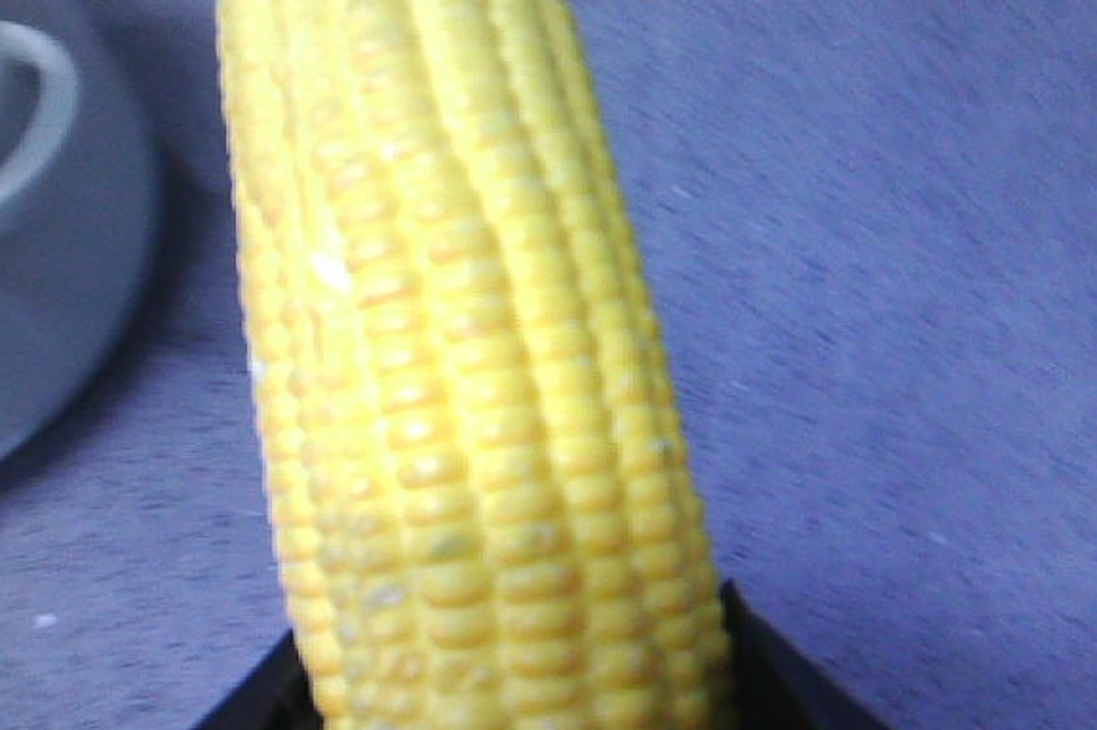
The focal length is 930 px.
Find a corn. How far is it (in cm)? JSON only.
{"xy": [491, 546], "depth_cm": 8.9}
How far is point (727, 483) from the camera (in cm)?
33.1
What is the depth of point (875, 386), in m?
0.341
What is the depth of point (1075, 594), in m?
0.306
